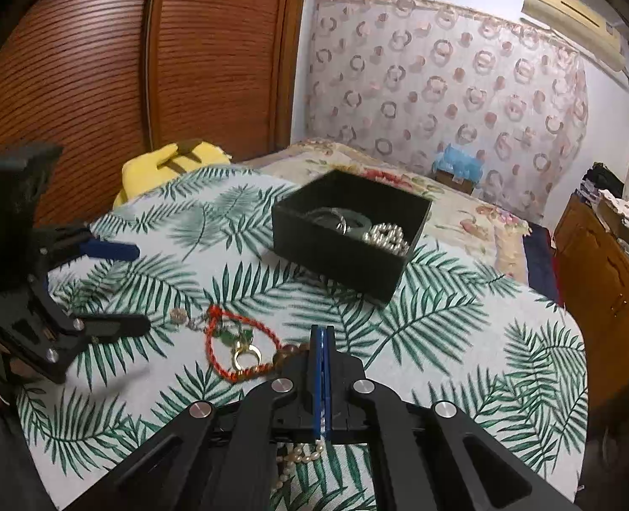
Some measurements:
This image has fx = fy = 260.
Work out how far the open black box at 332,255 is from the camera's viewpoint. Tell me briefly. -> Looks like 22.5 cm.
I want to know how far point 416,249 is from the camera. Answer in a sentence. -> Its depth is about 29.0 cm.
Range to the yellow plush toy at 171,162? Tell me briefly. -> 64.7 cm from the camera.
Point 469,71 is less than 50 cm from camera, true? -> Nope
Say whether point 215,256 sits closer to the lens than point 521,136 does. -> Yep
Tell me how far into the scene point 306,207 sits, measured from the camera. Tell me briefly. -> 28.3 cm, roughly.
